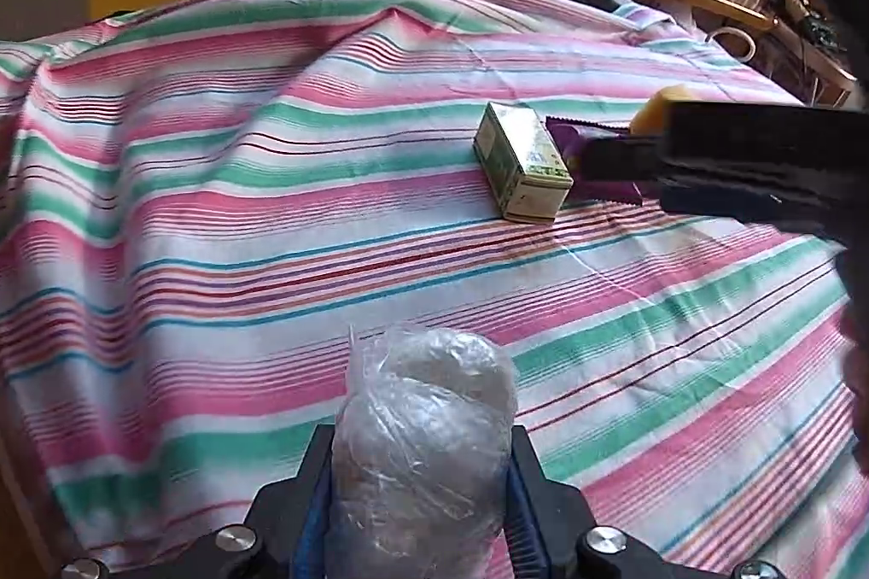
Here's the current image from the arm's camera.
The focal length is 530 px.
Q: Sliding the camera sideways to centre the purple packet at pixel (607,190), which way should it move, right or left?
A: right
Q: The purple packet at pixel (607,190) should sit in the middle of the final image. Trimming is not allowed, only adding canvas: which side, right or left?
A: right
